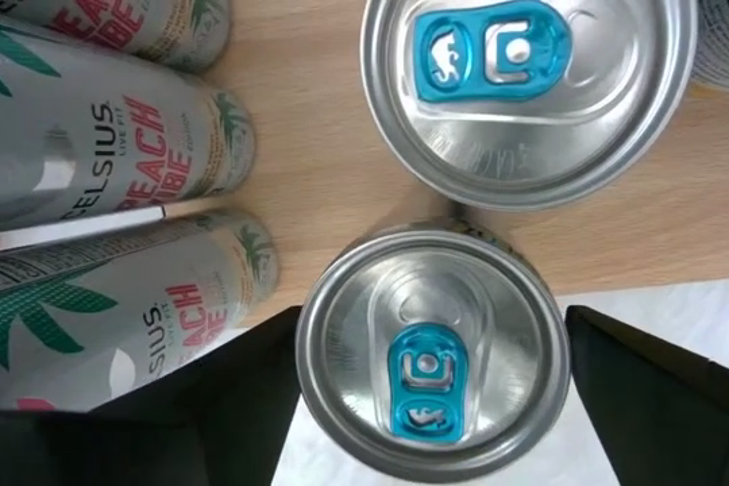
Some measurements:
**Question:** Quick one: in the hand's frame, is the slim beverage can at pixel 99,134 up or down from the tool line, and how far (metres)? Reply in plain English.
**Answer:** Moving 0.044m up aligns it.

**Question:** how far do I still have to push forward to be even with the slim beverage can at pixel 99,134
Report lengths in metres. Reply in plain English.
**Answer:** It's 0.023m.

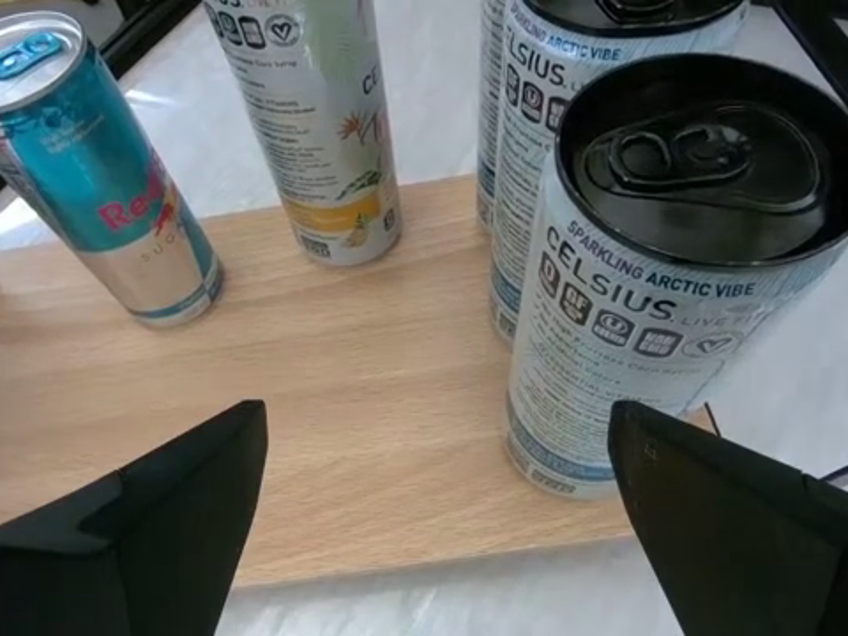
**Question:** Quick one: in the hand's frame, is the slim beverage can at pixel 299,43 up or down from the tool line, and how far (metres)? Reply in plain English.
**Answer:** Moving 0.078m up aligns it.

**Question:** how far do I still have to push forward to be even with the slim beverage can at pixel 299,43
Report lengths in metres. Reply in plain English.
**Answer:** It's 0.108m.

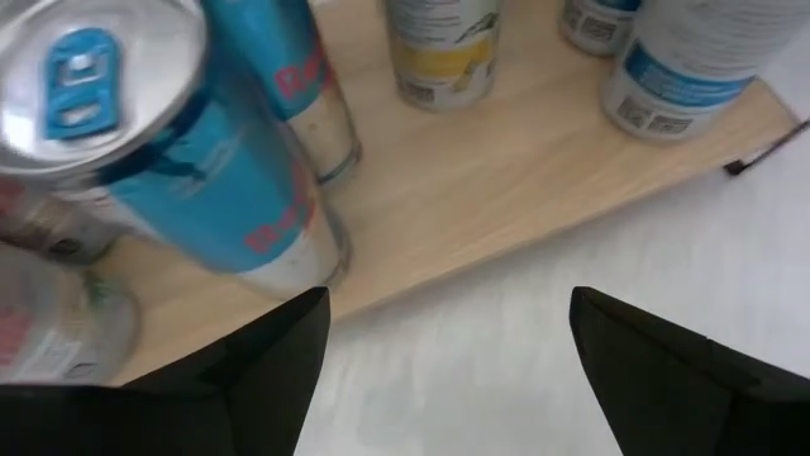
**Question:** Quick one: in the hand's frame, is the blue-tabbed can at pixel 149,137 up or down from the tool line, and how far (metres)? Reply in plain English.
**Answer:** Moving 0.046m up aligns it.

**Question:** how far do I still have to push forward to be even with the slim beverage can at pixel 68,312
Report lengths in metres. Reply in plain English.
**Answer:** It's 0.043m.

